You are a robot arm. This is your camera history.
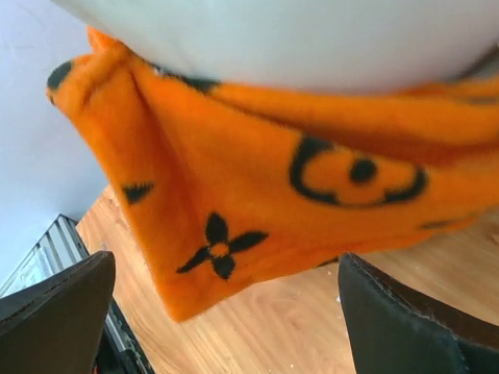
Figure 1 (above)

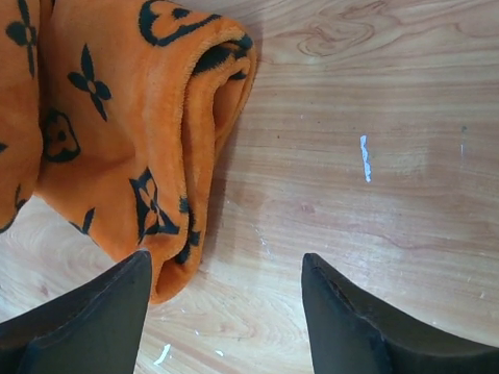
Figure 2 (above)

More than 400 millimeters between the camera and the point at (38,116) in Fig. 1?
yes
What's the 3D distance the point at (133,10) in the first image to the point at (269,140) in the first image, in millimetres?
about 72 millimeters
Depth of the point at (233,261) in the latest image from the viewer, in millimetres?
about 292 millimeters
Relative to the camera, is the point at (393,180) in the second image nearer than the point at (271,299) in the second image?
yes
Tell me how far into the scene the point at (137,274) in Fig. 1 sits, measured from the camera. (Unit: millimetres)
about 595 millimeters
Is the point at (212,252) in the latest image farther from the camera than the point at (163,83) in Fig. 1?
yes
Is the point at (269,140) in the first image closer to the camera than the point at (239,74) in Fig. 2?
yes
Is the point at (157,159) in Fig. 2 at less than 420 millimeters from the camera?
yes
